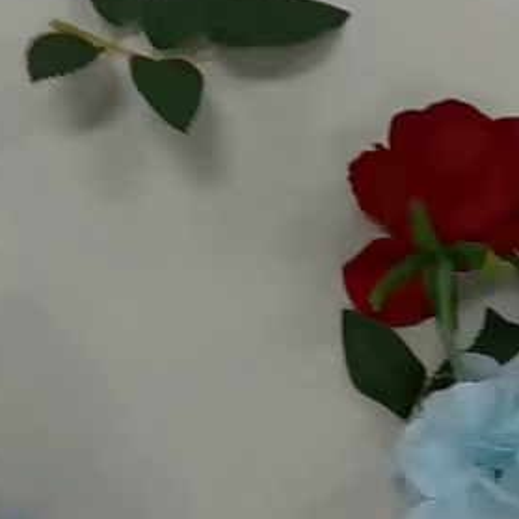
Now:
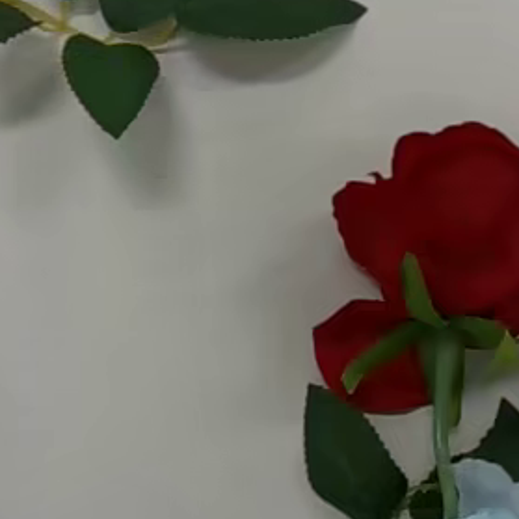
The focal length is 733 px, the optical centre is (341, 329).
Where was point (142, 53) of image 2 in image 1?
[185, 65]
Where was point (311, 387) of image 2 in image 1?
[344, 311]
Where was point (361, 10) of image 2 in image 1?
[347, 14]
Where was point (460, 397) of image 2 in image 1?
[456, 308]
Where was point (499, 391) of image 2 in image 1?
[484, 302]
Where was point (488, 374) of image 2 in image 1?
[474, 290]
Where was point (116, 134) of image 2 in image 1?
[183, 131]
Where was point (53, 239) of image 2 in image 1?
[133, 216]
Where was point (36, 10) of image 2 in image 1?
[92, 36]
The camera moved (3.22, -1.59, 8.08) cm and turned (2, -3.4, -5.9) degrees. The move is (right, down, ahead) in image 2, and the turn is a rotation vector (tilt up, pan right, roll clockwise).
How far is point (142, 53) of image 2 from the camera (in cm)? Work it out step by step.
In image 1: (185, 65)
Lens distortion: small
Without the rotation = (185, 65) rotated by (-2, 3.4, 5.9) degrees = (257, 84)
Disparity in x = 257 − 142 = 115 px
Pixels from centre = 257 − 341 = -84 px
Depth = (focal length × move right − pixels from centre × move ahead) / disparity = (733 × 3.22 − (-84) × 8.08) / 115 = (2360.26 − (-678.72)) / 115 = 3038.98 / 115 = 26.4 cm
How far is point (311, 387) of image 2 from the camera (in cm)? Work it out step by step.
In image 1: (344, 311)
Lens distortion: small
Without the rotation = (344, 311) rotated by (-2, 3.4, 5.9) degrees = (388, 339)
Disparity in x = 388 − 311 = 77 px
Pixels from centre = 388 − 341 = 47 px
Depth = (focal length × move right − pixels from centre × move ahead) / disparity = (733 × 3.22 − 47 × 8.08) / 77 = (2360.26 − 379.76) / 77 = 1980.5 / 77 = 25.7 cm
